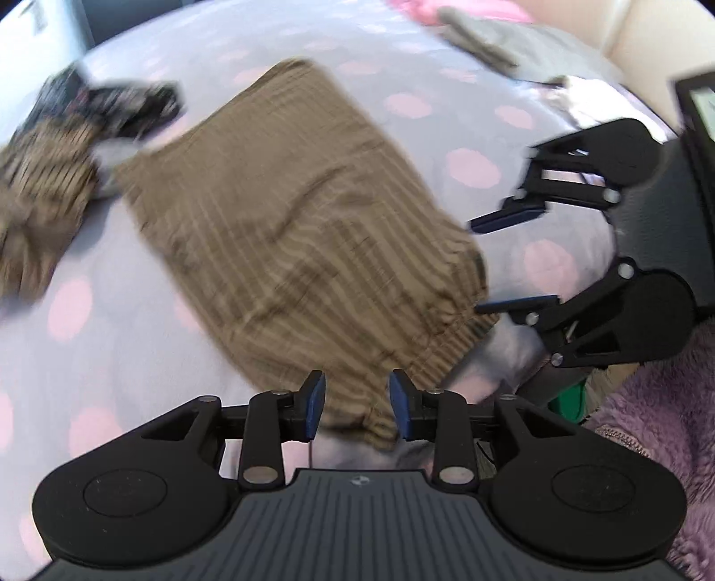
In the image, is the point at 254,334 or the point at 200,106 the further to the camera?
the point at 200,106

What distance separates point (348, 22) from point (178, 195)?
681 millimetres

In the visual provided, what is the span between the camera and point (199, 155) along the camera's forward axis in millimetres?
317

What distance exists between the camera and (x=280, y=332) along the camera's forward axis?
23.6cm

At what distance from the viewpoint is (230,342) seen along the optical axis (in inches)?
9.38

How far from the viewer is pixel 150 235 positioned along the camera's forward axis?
282 mm

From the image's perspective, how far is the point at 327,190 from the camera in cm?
28.2

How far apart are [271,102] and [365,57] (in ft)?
0.894

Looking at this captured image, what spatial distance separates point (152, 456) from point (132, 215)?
0.345m

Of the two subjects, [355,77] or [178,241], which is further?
[355,77]

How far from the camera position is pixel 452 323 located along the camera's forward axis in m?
0.243

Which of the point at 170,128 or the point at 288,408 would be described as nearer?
the point at 288,408

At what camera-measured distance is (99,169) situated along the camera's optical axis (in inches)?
10.32

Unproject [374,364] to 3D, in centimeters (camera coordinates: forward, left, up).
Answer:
(22.9, -1.0, -4.7)

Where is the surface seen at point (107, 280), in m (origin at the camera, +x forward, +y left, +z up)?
(0.263, 0.258, 0.017)

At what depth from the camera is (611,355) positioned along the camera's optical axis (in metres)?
0.132

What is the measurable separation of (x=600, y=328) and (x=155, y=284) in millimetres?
340

